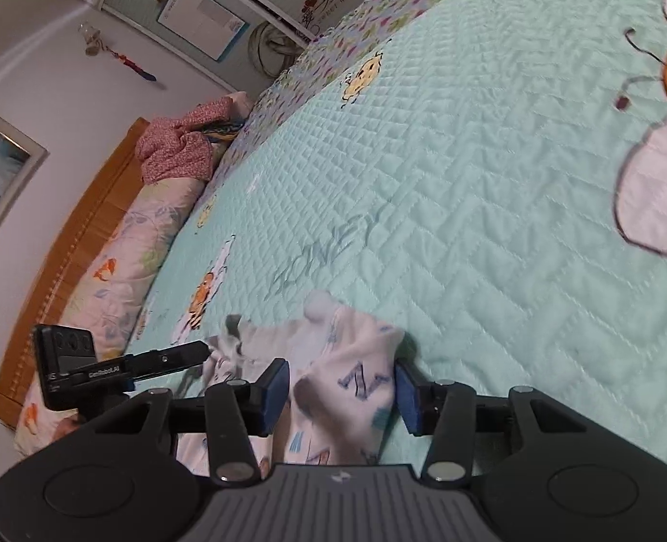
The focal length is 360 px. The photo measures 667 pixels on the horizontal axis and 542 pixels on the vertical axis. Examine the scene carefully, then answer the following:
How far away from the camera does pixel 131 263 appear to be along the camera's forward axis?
106.0cm

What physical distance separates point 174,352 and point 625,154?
0.33 metres

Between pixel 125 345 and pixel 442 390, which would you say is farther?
pixel 125 345

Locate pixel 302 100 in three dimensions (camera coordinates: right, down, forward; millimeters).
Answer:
(-64, -346, 672)

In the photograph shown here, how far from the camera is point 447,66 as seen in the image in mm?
258

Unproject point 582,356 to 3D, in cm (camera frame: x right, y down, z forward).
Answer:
(7.6, 2.6, 8.9)

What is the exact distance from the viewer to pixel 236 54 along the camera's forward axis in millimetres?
2093

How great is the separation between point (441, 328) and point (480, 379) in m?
0.03

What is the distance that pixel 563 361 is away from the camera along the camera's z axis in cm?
9.4

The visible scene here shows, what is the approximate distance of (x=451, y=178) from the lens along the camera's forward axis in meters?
0.19

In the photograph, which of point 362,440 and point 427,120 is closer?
point 362,440

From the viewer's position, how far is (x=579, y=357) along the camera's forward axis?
0.294 ft

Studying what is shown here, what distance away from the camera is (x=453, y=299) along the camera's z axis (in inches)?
5.70

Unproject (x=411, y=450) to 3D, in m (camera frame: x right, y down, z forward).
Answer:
(0.029, 0.068, 0.121)

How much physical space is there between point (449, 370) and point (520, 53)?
0.692 ft

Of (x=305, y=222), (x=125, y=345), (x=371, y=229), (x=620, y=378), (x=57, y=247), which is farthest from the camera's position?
(x=57, y=247)

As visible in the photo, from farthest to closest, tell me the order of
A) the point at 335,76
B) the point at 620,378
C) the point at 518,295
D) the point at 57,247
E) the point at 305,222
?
the point at 57,247
the point at 335,76
the point at 305,222
the point at 518,295
the point at 620,378

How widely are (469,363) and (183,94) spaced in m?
2.61

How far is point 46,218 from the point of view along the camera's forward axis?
56.63 inches

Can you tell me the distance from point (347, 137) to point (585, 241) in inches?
11.32

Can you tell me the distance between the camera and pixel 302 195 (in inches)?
14.39

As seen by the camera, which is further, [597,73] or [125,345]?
[125,345]

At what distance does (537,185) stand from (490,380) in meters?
0.09
